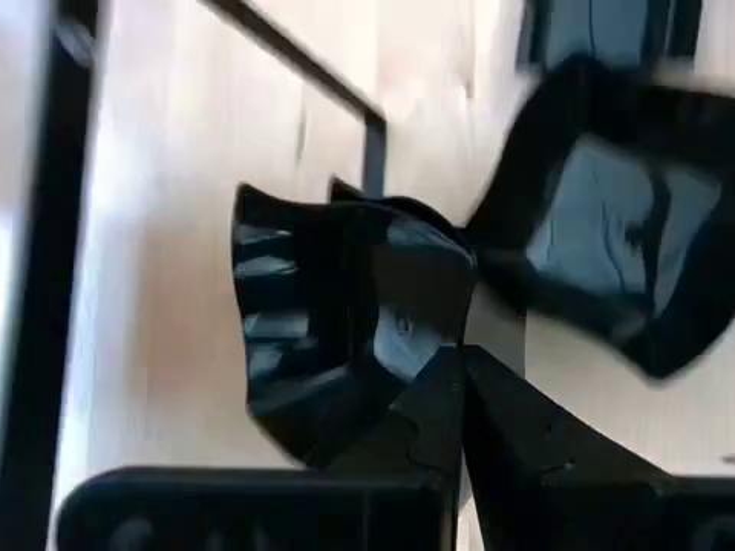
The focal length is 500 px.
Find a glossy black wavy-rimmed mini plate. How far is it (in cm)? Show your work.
Position in the image: (653, 175)
Endpoints: (576, 325), (695, 92)
Span in pixels = sqrt((695 - 576)^2 + (325 - 92)^2) = 262 px
Physical span: about 8.7 cm
Distance = focal length * physical span / span in pixels = 500 * 8.7 / 262 = 16.6 cm
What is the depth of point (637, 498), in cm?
3.6
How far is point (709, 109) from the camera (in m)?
0.16
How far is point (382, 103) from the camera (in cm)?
23.2
